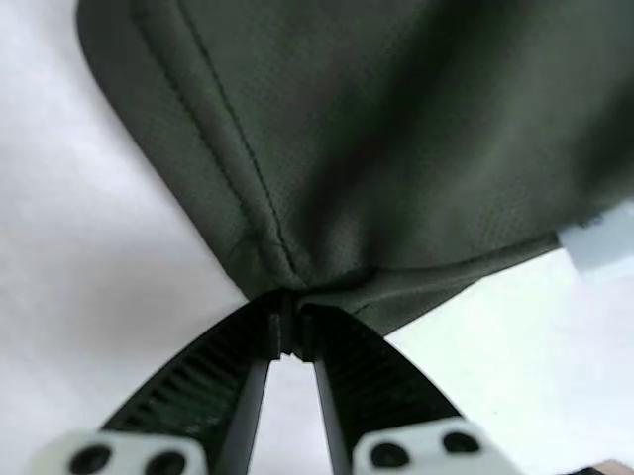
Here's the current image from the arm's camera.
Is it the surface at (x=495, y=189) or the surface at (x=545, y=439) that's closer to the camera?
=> the surface at (x=495, y=189)
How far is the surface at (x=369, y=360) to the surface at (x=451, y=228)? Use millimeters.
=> approximately 37 mm
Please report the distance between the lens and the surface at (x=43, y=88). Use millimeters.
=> approximately 92 mm
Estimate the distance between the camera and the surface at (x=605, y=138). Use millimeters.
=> approximately 100 mm
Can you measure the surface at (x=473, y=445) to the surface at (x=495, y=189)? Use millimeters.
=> approximately 58 mm
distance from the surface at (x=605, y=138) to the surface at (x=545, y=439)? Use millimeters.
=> approximately 101 mm
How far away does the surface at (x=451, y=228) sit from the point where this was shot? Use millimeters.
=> approximately 107 mm
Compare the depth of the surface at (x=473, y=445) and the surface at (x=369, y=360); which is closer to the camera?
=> the surface at (x=473, y=445)
